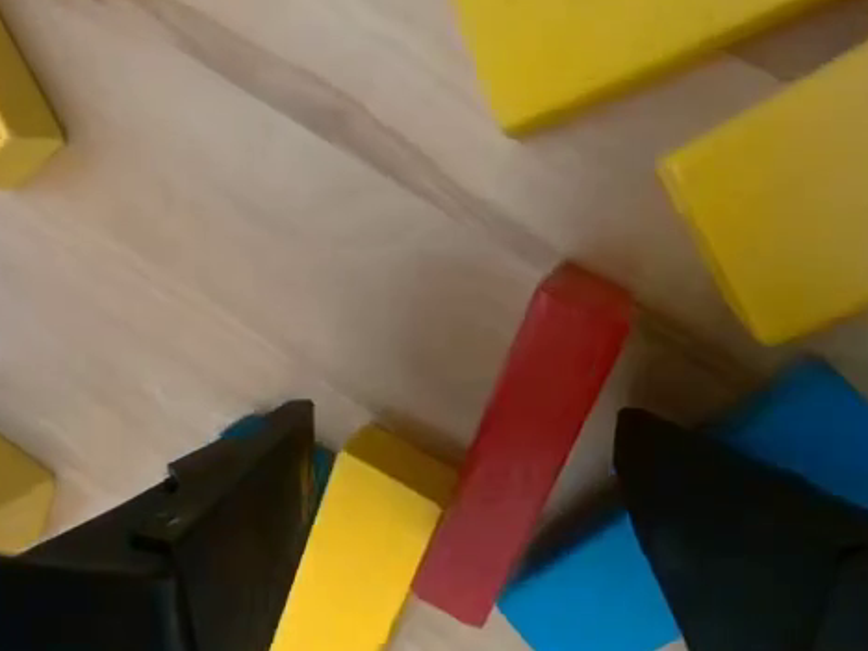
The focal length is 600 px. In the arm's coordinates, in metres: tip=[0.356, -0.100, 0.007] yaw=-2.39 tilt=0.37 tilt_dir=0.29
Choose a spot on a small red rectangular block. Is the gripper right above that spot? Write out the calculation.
Small red rectangular block: at (529, 436)
Where the gripper would land: (477, 435)
Error right in the image ≈ 0.011 m
Error up in the image ≈ 0.005 m
Image right, in the arm's axes = (cos(yaw), sin(yaw)) = (cos(-2.39), sin(-2.39)) = (-0.731, -0.683)
Image up, in the arm's axes = (-sin(yaw), cos(yaw)) = (0.683, -0.731)
Move = error right · image right + error up · image up = 0.011 · (-0.731, -0.683) + 0.005 · (0.683, -0.731) = (-0.005, -0.011) m
New position = tip + move = (0.356, -0.100) + (-0.005, -0.011) = (0.351, -0.111) m
Length of the move = √((-0.005)² + (-0.011)²) = 0.012 m
Lined up (within 0.02 m)? 0.012 < 0.02, so yes
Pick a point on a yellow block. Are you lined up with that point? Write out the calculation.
Yellow block: at (353, 546)
Where the gripper would land: (477, 435)
Error right in the image ≈ -0.026 m
Error up in the image ≈ -0.028 m
Image right, in the arm's axes = (cos(yaw), sin(yaw)) = (cos(-2.39), sin(-2.39)) = (-0.731, -0.683)
Image up, in the arm's axes = (-sin(yaw), cos(yaw)) = (0.683, -0.731)
Move = error right · image right + error up · image up = -0.026 · (-0.731, -0.683) + (-0.028) · (0.683, -0.731) = (0.000, 0.038) m
New position = tip + move = (0.356, -0.100) + (0.000, 0.038) = (0.356, -0.062) m
Length of the move = √(0.000² + 0.038²) = 0.038 m
Lined up (within 0.02 m)? 0.038 ≥ 0.02, so no
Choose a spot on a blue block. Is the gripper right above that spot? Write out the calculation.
Blue block: at (789, 453)
Where the gripper would land: (477, 435)
Error right in the image ≈ 0.051 m
Error up in the image ≈ 0.002 m
Image right, in the arm's axes = (cos(yaw), sin(yaw)) = (cos(-2.39), sin(-2.39)) = (-0.731, -0.683)
Image up, in the arm's axes = (-sin(yaw), cos(yaw)) = (0.683, -0.731)
Move = error right · image right + error up · image up = 0.051 · (-0.731, -0.683) + 0.002 · (0.683, -0.731) = (-0.036, -0.036) m
New position = tip + move = (0.356, -0.100) + (-0.036, -0.036) = (0.320, -0.136) m
Length of the move = √((-0.036)² + (-0.036)²) = 0.051 m
Lined up (within 0.02 m)? 0.051 ≥ 0.02, so no
